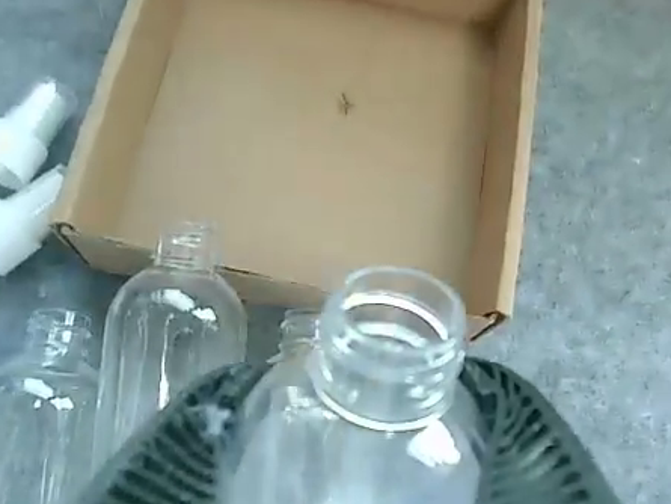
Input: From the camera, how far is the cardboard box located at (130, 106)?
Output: approx. 0.260 meters
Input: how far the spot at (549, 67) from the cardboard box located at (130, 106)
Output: approx. 0.185 meters
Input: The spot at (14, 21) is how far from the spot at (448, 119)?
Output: approx. 0.187 meters
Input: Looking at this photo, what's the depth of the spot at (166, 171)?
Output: approx. 0.275 meters
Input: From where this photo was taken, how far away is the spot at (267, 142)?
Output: approx. 0.283 meters
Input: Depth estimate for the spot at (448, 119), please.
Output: approx. 0.293 meters
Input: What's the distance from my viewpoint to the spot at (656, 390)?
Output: approx. 0.260 meters
